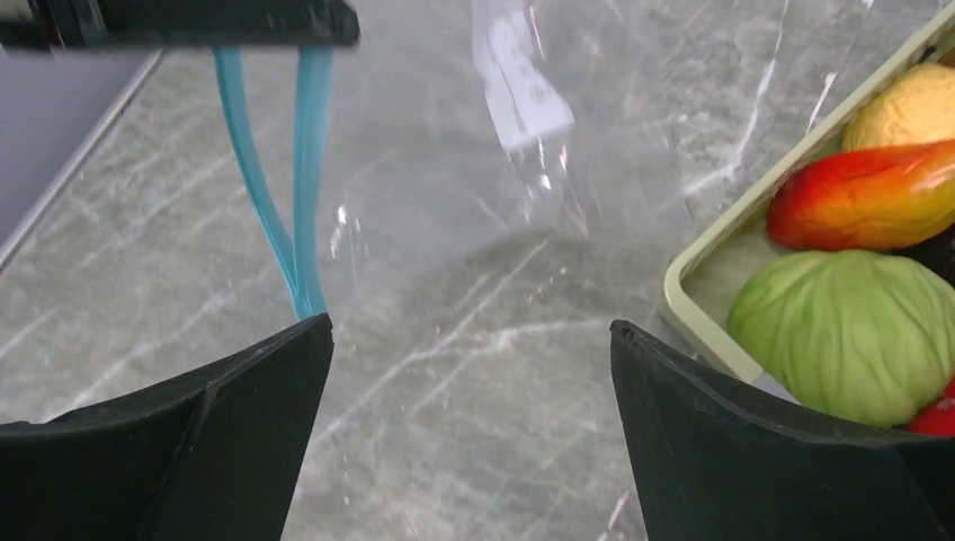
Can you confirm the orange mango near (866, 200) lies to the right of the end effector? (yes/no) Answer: Yes
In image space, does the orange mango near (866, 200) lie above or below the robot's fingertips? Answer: Above
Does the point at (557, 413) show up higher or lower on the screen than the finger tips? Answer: Lower
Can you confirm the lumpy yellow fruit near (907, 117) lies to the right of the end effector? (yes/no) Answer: Yes
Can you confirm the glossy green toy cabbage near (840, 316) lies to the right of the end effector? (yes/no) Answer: Yes
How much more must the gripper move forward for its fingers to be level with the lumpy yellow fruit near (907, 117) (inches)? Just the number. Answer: 5.9
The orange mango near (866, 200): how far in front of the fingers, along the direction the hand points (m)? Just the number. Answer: 0.097
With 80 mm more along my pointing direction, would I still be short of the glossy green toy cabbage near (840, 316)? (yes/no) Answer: No
